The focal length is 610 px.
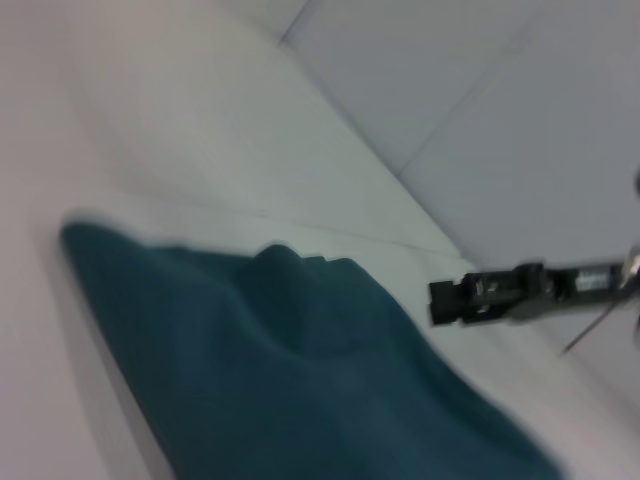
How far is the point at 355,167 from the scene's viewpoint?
0.906 metres

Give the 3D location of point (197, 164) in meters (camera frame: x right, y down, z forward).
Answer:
(-0.105, -0.072, 0.551)

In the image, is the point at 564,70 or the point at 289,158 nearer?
the point at 289,158

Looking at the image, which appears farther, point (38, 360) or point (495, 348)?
point (495, 348)

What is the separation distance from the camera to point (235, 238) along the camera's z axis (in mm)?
492

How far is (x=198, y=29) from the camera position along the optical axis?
884mm

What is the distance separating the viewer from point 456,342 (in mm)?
624

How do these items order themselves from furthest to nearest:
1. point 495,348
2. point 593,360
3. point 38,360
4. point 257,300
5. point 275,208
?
point 593,360 > point 495,348 > point 275,208 > point 257,300 > point 38,360

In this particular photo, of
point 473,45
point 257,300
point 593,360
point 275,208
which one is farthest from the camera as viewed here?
point 473,45

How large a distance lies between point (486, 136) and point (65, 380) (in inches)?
31.59

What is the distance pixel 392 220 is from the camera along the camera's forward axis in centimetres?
82.0

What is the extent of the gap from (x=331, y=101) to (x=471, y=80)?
0.876 ft

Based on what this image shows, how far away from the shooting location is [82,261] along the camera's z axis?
13.11 inches

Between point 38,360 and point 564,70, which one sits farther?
point 564,70

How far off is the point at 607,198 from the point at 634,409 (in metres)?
0.280

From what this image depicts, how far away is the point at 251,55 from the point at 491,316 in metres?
0.668

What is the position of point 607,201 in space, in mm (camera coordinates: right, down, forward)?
(400, -59, 839)

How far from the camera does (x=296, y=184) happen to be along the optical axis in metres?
0.683

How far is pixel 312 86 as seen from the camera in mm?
1122

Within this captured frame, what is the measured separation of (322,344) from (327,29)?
2.906 ft

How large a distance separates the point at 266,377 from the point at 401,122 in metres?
0.792

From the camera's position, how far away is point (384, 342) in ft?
1.484

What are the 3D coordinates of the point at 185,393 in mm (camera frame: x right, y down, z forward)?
(-61, 71, 291)
